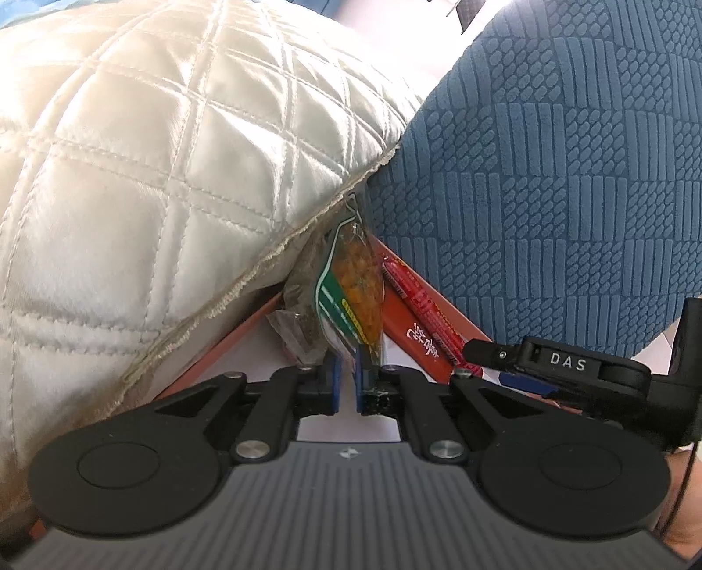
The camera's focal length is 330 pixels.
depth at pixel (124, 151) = 3.1 inches
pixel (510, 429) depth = 2.4 inches
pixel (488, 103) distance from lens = 8.8 inches
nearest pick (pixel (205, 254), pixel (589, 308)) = Pixel (205, 254)
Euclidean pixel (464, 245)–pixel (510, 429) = 9.7 inches
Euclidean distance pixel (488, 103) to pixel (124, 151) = 10.0 inches
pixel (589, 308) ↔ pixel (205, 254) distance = 13.2 inches
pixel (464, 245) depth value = 11.4 inches
